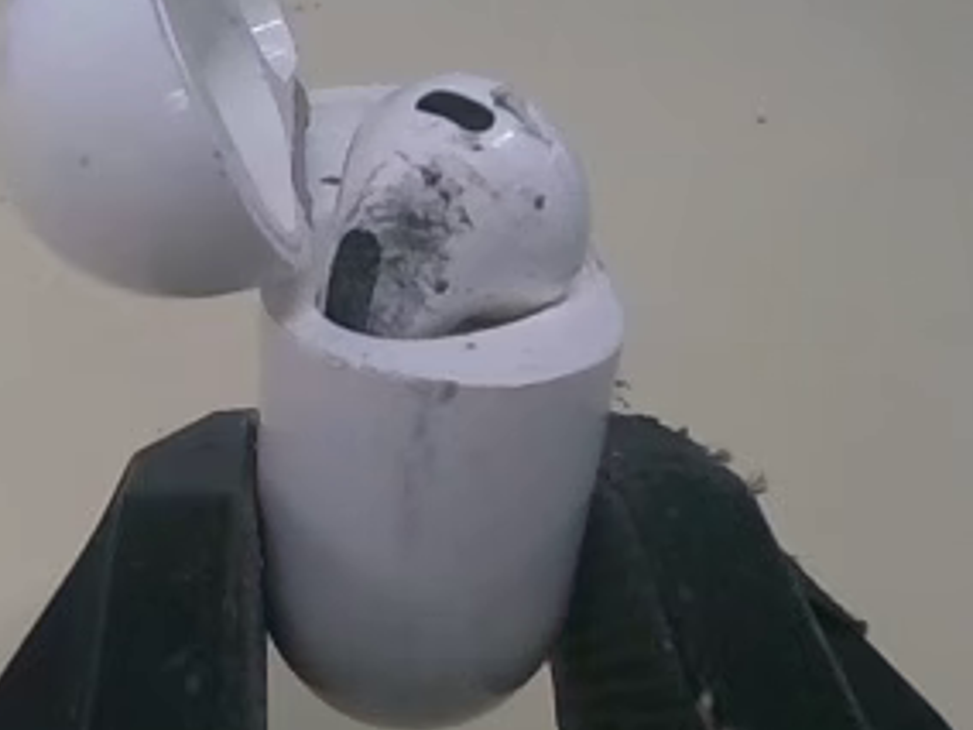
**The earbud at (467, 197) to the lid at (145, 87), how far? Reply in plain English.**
Best guess: 0.017m.

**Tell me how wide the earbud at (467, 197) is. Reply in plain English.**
0.013m wide.

